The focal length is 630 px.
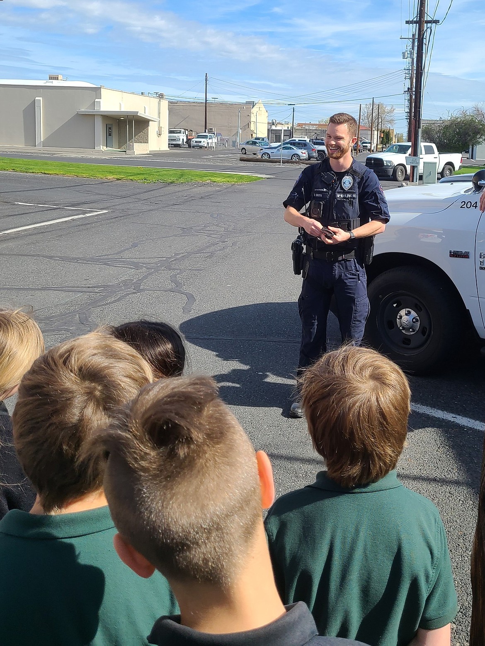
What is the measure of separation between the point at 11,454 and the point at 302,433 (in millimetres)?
2447

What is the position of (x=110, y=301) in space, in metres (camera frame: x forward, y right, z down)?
(7.48, -1.57, -0.25)

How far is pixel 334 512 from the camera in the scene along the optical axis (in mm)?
1718

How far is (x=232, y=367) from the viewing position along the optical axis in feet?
18.3

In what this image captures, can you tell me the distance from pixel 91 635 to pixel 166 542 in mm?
597

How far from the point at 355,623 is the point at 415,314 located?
12.9ft

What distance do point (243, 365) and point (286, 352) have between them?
0.54 m

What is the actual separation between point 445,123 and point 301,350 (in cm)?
6460

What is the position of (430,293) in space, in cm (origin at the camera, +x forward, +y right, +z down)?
(512, 153, -24)

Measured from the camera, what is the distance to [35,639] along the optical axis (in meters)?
1.45

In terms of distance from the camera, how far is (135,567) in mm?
1162

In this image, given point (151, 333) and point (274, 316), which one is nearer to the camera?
point (151, 333)

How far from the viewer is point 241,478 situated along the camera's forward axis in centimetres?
112

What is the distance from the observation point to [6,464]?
7.45ft

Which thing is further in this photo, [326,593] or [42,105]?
[42,105]

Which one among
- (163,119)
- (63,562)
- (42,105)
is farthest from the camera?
(163,119)

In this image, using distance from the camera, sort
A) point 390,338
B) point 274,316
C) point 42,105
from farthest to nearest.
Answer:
point 42,105 → point 274,316 → point 390,338

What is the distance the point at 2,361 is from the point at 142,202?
15.7 metres

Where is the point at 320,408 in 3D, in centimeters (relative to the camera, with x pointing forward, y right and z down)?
(182, 23, 25)

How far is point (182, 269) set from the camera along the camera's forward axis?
940 centimetres

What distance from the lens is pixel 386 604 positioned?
1670mm

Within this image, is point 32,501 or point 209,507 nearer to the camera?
point 209,507

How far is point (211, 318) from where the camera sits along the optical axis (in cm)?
699
